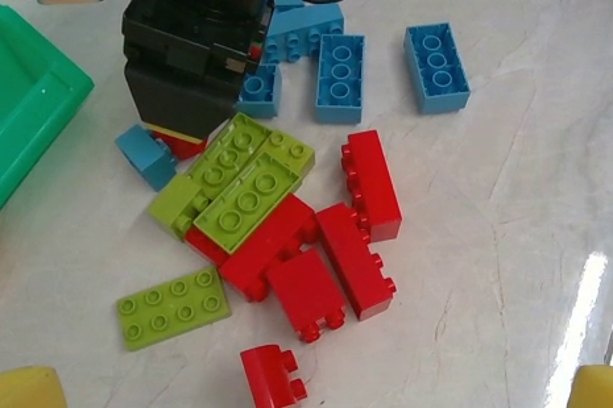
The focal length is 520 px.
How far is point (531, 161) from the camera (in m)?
0.349
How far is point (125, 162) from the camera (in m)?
0.362
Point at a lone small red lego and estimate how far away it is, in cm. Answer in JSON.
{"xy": [273, 379], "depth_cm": 25.7}
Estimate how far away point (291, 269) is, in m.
0.292
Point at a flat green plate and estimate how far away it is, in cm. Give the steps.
Location: (172, 308)
Edge pixels: (120, 327), (223, 290)
Size in pixels = √((223 - 120)² + (327 - 290)²) = 109 px
True size ≈ 6.4 cm
Distance from the camera = focal length × true size / size in pixels = 520 × 6.4 / 109 = 30.5 cm
